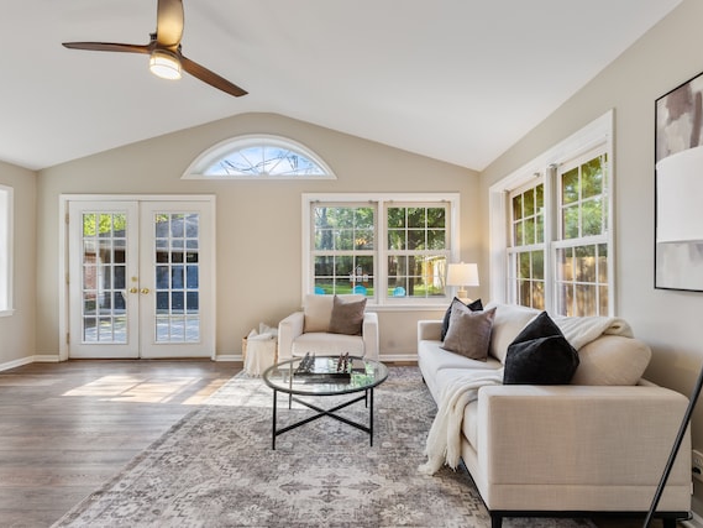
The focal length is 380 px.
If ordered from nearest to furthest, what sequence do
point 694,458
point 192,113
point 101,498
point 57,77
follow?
point 694,458
point 101,498
point 57,77
point 192,113

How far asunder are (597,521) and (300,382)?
1.75 metres

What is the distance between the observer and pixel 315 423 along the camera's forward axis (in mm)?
2816

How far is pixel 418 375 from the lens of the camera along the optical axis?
4.06 m

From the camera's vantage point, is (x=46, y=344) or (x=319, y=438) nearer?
(x=319, y=438)

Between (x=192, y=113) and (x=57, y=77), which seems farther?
(x=192, y=113)

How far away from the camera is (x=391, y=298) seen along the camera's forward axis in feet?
16.0

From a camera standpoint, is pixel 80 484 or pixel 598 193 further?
pixel 598 193

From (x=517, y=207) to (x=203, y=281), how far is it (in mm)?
3871

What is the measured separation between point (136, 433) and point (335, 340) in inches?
69.2

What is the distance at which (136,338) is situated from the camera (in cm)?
491

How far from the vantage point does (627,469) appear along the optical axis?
1.54 meters

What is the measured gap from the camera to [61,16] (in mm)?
2658

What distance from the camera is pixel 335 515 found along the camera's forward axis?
5.93 ft

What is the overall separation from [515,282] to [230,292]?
11.2 feet

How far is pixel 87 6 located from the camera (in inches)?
102

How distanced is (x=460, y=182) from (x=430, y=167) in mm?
425

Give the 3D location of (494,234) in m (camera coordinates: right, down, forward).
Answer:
(1.68, -0.35, 4.32)

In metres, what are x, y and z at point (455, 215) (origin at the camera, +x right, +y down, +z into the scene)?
(1.34, -0.62, 4.78)

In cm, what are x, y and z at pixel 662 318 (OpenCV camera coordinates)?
(158, 28, 184)

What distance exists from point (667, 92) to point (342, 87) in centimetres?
247

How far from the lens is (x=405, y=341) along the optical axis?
476cm

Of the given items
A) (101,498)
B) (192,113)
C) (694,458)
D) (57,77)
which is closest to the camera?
(694,458)
